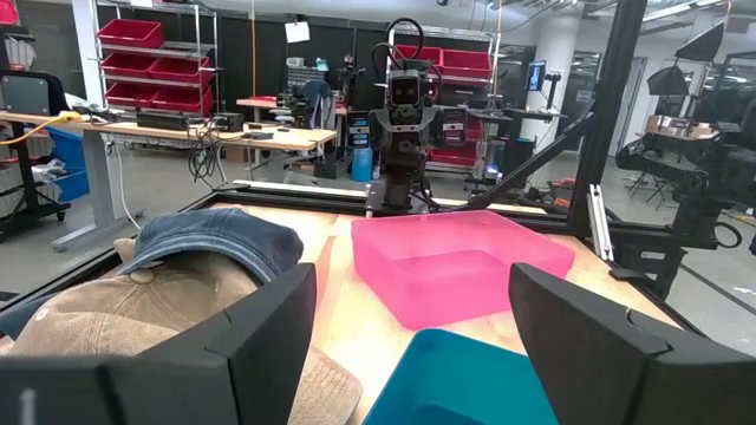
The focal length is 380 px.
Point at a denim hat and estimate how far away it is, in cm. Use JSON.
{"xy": [221, 230], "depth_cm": 34.4}
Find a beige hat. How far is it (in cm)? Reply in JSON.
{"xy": [106, 307], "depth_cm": 27.2}
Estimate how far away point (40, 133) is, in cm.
257.9
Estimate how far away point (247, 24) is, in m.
4.70
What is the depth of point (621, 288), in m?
0.56
